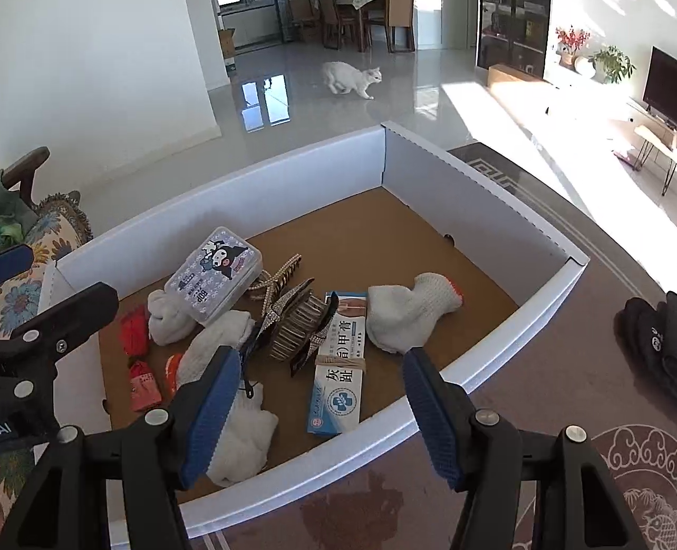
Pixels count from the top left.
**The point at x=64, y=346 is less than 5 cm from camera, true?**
No.

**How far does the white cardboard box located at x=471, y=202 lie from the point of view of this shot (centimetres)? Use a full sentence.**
The white cardboard box located at x=471, y=202 has a depth from the camera of 32.3 cm.

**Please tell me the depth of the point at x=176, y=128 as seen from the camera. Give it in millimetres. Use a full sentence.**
From the lens, the point at x=176, y=128 is about 1654 mm away.

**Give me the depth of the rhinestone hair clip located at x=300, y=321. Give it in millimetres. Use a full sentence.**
The camera sees the rhinestone hair clip located at x=300, y=321 at a depth of 264 mm.

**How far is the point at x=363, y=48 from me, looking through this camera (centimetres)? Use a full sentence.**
The camera is separated from the point at x=363, y=48 by 335.0 cm.

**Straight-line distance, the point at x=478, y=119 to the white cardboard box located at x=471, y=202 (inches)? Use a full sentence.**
The estimated distance from the white cardboard box located at x=471, y=202 to the point at x=478, y=119 is 79.7 in.

